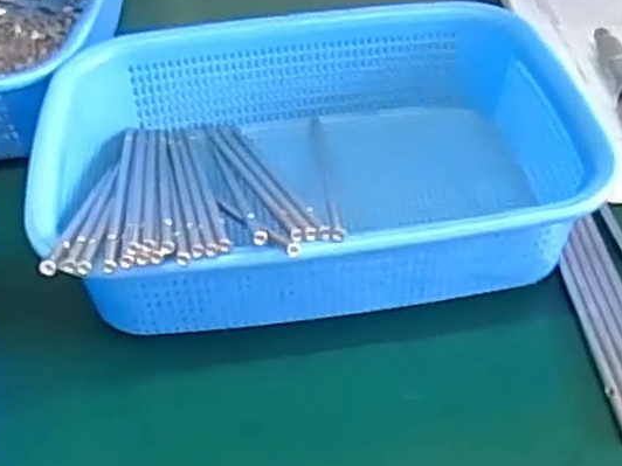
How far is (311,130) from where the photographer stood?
1.777 ft

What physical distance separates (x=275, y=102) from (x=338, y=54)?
0.05m

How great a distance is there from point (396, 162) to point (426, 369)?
146 mm

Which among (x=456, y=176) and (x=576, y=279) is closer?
(x=576, y=279)

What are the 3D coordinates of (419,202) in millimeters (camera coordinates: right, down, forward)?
(61, -17, 472)

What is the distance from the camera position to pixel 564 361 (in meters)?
0.41

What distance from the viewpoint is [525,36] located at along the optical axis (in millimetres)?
481

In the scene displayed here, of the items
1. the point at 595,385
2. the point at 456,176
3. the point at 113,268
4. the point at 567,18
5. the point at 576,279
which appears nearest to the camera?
the point at 113,268

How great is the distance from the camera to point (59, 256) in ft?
1.16

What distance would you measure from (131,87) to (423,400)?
0.26 meters

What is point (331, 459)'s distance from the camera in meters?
0.38

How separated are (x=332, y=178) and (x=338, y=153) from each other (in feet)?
0.11

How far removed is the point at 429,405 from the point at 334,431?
47 millimetres

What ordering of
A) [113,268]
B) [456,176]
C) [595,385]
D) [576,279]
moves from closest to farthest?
[113,268], [595,385], [576,279], [456,176]

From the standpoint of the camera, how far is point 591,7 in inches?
24.82

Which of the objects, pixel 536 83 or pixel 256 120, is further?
pixel 256 120

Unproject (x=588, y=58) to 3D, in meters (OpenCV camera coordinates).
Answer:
(0.194, -0.122, 0.580)

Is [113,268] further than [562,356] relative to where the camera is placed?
No

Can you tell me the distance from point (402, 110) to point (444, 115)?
1.10 inches

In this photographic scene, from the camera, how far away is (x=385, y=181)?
1.616 ft

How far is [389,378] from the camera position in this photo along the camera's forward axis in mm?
414

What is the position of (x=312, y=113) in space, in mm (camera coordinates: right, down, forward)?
(1, -78, 542)

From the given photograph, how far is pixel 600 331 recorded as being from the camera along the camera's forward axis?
1.351 feet
